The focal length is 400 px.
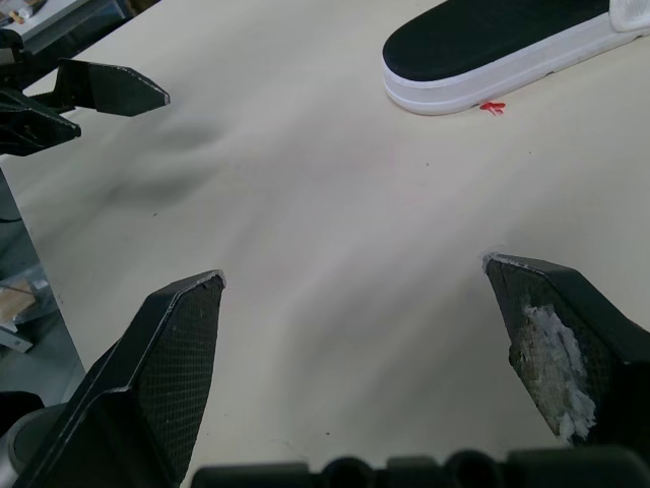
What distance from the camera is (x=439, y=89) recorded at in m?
0.214

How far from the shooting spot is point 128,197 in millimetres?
283

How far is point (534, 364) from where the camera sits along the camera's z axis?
0.080 metres

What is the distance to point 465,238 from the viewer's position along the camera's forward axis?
16.9cm

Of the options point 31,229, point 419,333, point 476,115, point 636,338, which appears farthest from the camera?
point 31,229

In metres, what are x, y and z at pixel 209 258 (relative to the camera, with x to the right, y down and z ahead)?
(-0.064, 0.005, 0.217)

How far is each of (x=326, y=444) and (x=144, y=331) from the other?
97 mm

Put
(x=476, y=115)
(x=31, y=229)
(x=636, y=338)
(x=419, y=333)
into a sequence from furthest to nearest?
1. (x=31, y=229)
2. (x=476, y=115)
3. (x=419, y=333)
4. (x=636, y=338)

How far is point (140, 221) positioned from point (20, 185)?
18.4 cm

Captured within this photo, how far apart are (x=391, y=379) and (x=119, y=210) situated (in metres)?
0.229

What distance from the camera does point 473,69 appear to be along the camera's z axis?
0.208m

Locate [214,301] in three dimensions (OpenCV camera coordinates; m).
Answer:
(-0.027, 0.013, 0.098)

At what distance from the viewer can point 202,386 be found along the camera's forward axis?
0.084 metres

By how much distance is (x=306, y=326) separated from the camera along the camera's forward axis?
17.1cm

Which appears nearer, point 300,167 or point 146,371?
point 146,371

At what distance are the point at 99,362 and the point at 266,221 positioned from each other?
0.516ft

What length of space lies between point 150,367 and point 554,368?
72mm

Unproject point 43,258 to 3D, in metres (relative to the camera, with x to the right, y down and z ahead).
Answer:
(-0.202, 0.007, 0.280)

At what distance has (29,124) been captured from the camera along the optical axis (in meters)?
0.184

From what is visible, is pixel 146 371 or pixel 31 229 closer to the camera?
pixel 146 371

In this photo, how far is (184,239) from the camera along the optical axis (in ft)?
0.769

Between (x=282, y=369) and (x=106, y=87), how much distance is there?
21.1cm

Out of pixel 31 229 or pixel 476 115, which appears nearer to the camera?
pixel 476 115
